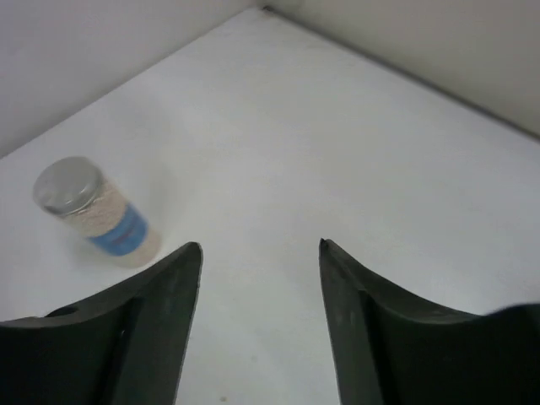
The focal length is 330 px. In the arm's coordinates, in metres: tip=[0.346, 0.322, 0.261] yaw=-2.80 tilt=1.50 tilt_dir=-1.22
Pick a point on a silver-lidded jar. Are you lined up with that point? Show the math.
Silver-lidded jar: pixel (73, 191)
Spot straight below the gripper: (297, 358)
Error right in the image ~ -0.184 m
Error up in the image ~ 0.113 m
Image right, in the arm's axes = (cos(yaw), sin(yaw)) = (cos(-2.80), sin(-2.80)) = (-0.942, -0.335)
Image up, in the arm's axes = (-sin(yaw), cos(yaw)) = (0.335, -0.942)
Move = error right * image right + error up * image up = -0.184 * (-0.942, -0.335) + 0.113 * (0.335, -0.942) = (0.211, -0.045) m
Target = tip + move = (0.346, 0.322) + (0.211, -0.045) = (0.557, 0.277) m
Distance to move = sqrt(0.211**2 + (-0.045)**2) = 0.216 m
Lined up (within 0.02 m)? 0.216 >= 0.02, so no
